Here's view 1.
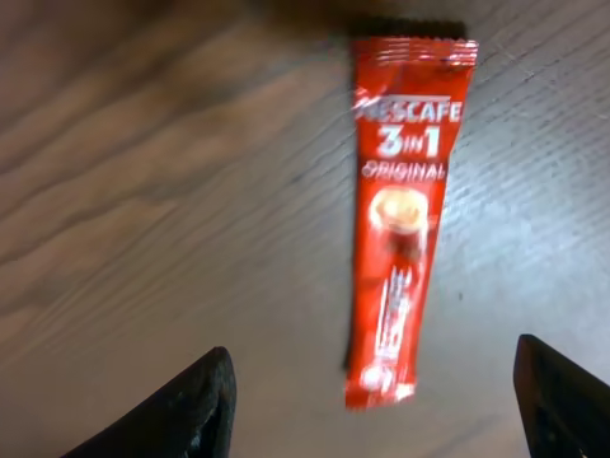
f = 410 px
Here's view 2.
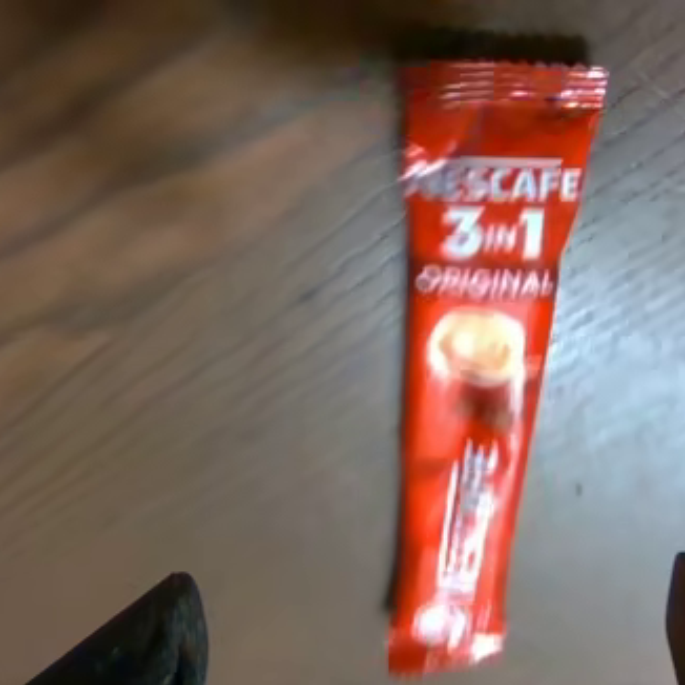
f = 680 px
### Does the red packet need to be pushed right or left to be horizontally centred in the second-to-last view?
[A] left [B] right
[A]

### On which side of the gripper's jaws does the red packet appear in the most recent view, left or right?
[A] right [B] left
[A]

